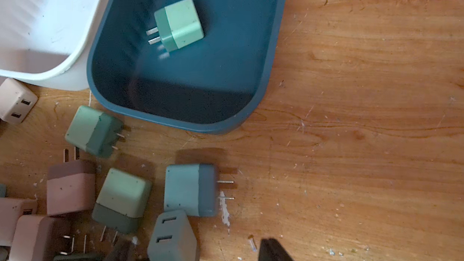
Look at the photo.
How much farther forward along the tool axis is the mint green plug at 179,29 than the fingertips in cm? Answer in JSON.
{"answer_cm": 21.2}
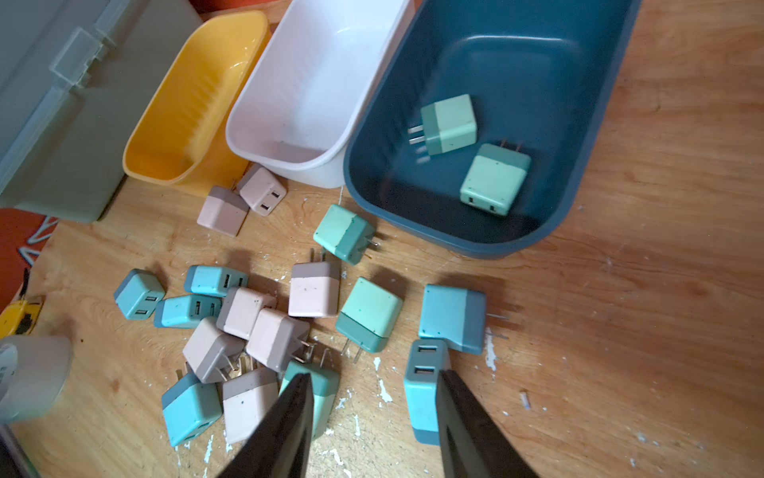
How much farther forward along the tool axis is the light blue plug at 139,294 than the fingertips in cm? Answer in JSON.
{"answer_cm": 18.9}
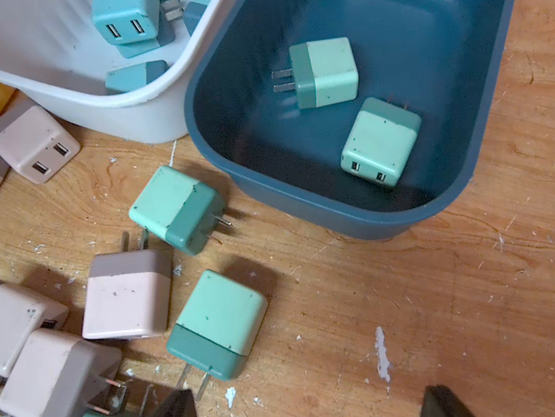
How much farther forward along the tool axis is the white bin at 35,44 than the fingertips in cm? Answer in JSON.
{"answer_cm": 23.2}
